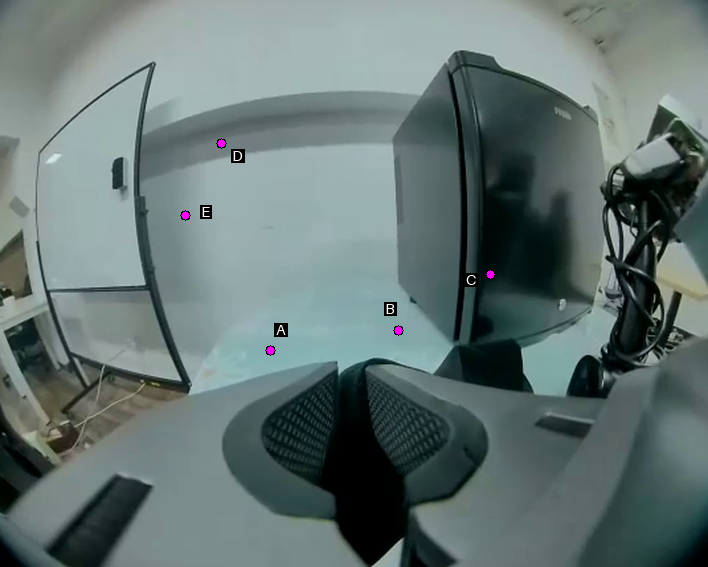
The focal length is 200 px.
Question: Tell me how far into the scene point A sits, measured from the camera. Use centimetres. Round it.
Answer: 38

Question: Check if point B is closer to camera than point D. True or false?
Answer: true

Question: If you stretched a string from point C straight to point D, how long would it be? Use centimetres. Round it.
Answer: 105

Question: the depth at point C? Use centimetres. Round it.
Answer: 25

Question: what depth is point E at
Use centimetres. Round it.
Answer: 73

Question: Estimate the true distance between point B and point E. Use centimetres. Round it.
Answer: 101

